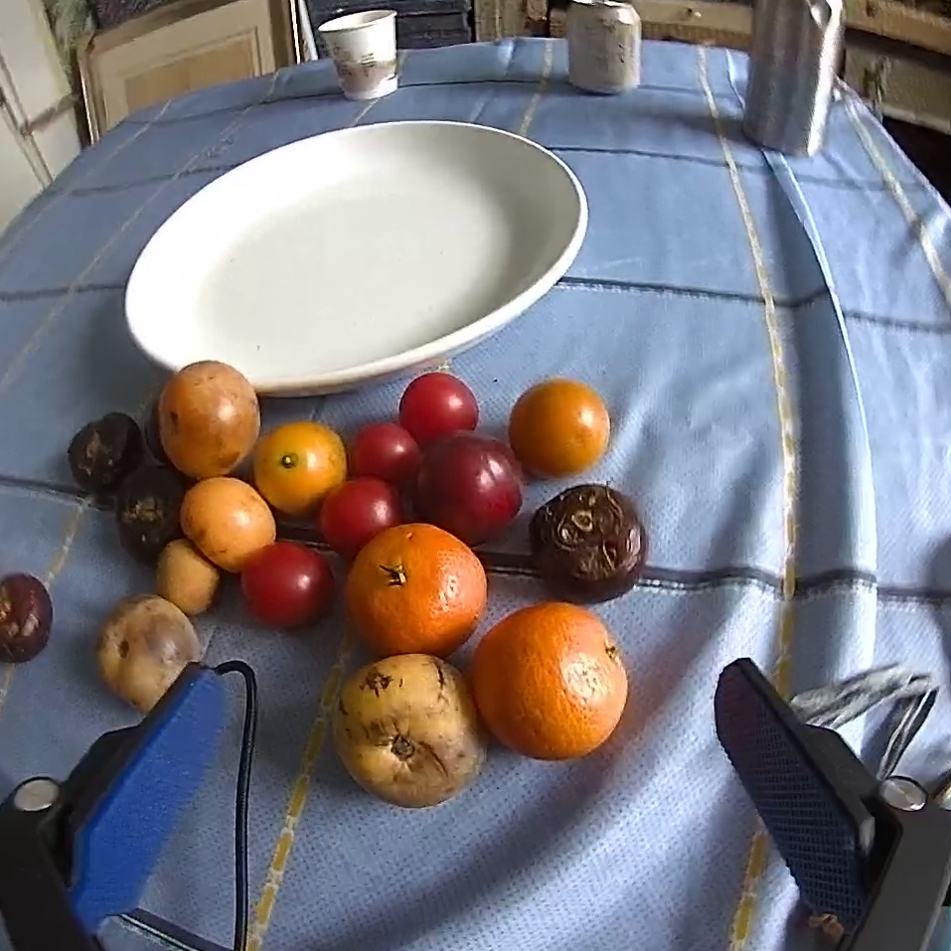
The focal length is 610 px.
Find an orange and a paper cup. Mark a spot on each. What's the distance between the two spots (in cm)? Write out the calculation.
Orange: at (550, 678), depth ≈ 15.5 cm
Paper cup: at (366, 52), depth ≈ 45.3 cm
Gap across the image ≈ 47.4 cm
Depth gap = 45.3 - 15.5 = 29.8 cm
Distance = sqrt(gap across the image^2 + depth gap^2) = sqrt(47.4^2 + 29.8^2) = 56.0 cm
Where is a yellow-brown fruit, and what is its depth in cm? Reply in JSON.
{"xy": [410, 742], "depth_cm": 15.8}
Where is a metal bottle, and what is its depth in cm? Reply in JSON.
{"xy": [793, 37], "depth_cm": 30.5}
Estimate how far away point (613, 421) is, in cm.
25.1
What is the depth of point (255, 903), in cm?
16.0
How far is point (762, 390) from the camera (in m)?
0.253
